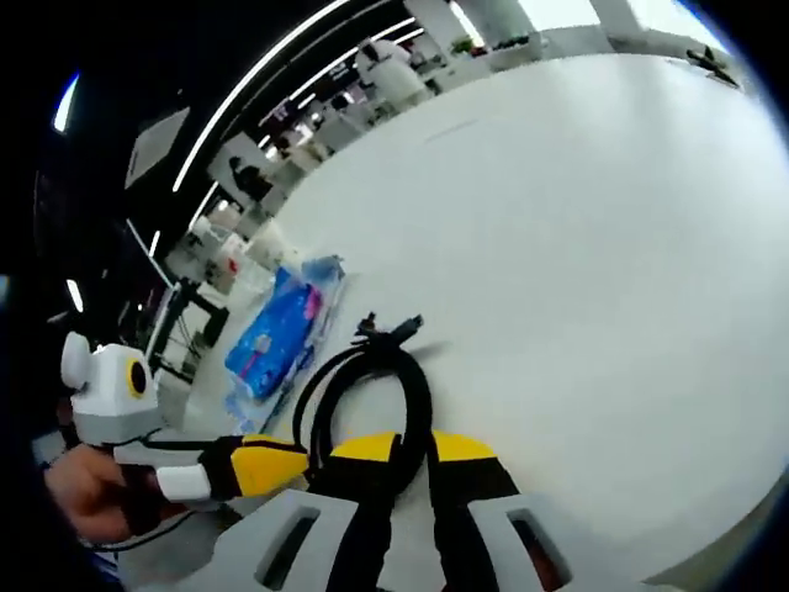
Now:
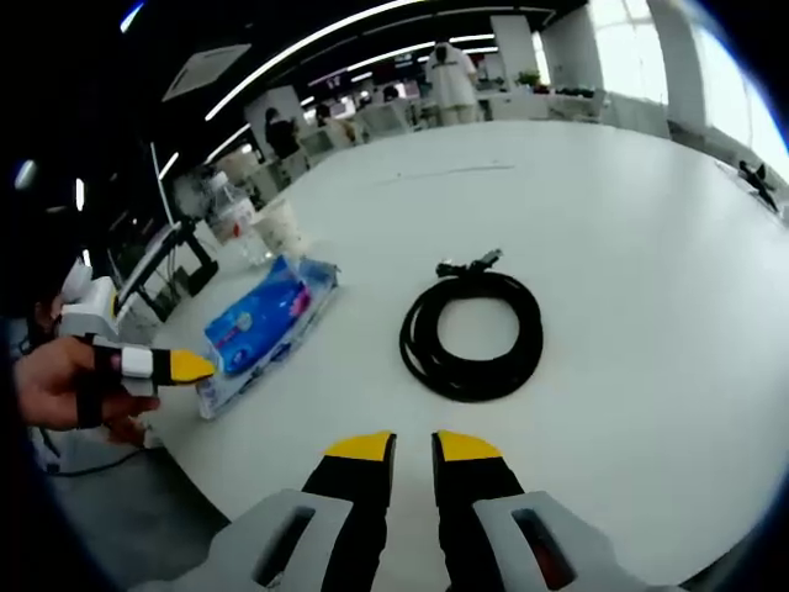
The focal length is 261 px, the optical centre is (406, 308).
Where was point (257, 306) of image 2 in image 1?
[271, 324]
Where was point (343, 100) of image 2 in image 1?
[297, 128]
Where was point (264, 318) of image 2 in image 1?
[281, 333]
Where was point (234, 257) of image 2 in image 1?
[240, 294]
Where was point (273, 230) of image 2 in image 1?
[267, 250]
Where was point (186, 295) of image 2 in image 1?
[206, 350]
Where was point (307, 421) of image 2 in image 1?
[349, 415]
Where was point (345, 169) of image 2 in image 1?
[321, 183]
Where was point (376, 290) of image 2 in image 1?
[384, 265]
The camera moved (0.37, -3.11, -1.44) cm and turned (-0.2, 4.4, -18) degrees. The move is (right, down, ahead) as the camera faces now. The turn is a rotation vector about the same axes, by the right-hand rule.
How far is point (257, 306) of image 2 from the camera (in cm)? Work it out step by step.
Same point in image 1: (271, 324)
Lens distortion: too large to triangulate
Depth by eye ≈ 25.9 cm
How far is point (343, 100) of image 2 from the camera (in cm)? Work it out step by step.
Same point in image 1: (297, 128)
Lens distortion: too large to triangulate
Depth by eye ≈ 253.4 cm
